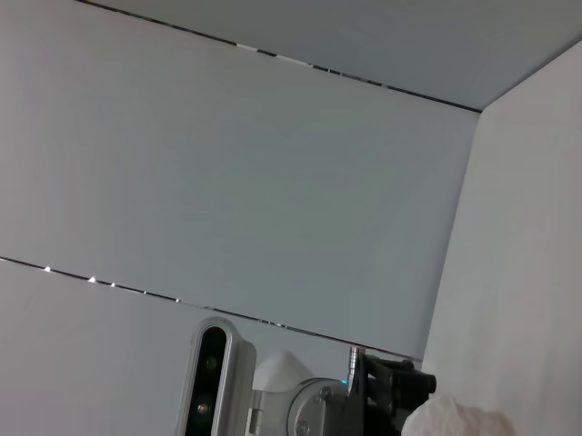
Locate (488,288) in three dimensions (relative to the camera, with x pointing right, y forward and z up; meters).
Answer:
(0.233, 0.674, -0.084)

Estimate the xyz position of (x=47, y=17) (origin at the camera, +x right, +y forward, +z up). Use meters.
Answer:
(-0.368, 0.822, 0.299)

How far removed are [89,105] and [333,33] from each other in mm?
373

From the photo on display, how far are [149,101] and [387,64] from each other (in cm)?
35.5

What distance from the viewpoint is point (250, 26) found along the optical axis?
0.78m

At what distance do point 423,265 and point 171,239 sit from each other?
386 millimetres

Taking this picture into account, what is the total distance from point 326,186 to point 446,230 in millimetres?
201

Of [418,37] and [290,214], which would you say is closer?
[418,37]

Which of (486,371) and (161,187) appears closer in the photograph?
(486,371)

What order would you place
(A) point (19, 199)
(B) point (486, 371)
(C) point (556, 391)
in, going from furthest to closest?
(A) point (19, 199) → (B) point (486, 371) → (C) point (556, 391)

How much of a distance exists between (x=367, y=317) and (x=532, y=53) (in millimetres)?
429

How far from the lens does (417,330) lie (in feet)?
2.79

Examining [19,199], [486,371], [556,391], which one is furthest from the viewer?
[19,199]

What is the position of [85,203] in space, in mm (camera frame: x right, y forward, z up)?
(-311, 814, 24)

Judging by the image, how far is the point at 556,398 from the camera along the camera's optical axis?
0.48m

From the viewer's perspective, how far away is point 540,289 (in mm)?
556

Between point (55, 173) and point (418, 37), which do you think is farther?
point (55, 173)

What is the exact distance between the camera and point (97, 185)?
81.7cm

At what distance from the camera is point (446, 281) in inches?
32.46

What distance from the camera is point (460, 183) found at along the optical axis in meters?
0.86

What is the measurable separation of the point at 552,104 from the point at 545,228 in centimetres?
15.6

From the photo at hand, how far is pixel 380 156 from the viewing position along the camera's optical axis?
0.86 m

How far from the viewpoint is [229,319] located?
824 millimetres
